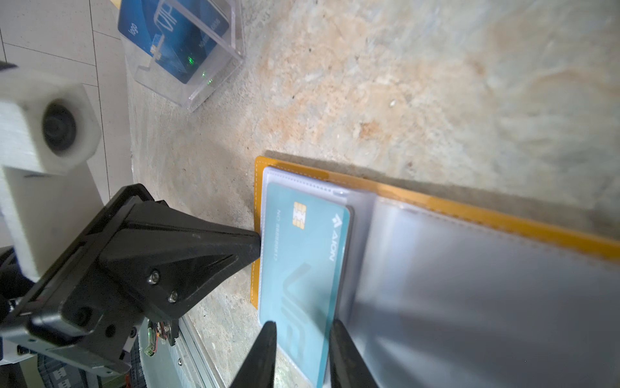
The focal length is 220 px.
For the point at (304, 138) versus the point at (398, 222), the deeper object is the point at (304, 138).
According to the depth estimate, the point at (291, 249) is 11 cm from the camera.
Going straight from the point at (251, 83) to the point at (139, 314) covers 16 cm.
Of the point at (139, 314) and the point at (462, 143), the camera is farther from the point at (139, 314).
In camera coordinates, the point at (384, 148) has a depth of 9 cm.
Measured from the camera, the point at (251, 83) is 14 cm away.
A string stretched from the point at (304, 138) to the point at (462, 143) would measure 7 cm.
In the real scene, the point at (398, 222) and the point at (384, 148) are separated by 3 cm, point to point.
